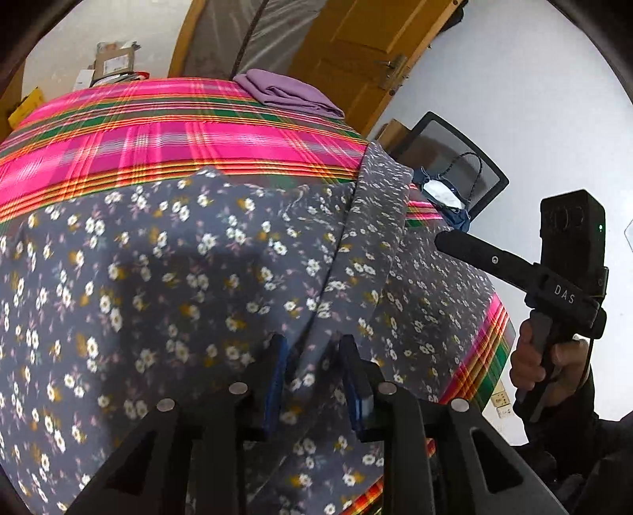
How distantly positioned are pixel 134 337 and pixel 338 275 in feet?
0.41

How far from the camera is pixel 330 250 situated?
0.17 m

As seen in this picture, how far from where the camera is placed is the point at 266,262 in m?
0.15

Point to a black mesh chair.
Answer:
(447,159)

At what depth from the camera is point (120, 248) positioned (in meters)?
0.10

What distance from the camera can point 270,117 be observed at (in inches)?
13.21

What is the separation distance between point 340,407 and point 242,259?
0.10 meters

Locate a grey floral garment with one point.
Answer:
[198,269]

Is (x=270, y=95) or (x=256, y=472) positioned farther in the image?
(x=270, y=95)

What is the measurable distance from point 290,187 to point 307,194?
1.12 inches

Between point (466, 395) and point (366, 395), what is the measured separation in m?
0.17

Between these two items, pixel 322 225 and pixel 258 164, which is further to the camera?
pixel 258 164

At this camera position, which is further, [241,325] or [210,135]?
[210,135]

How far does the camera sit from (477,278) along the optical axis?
0.988 feet

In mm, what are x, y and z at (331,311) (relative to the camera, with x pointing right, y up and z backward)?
(10, -19, -138)

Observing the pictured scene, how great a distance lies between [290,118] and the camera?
36.6 centimetres

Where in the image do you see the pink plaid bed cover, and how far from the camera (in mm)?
[158, 135], 197 mm

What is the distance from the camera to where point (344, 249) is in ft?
0.57

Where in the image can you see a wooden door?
(356, 52)

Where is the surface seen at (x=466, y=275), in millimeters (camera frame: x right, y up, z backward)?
(209, 3, -285)

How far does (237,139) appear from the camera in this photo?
0.814ft
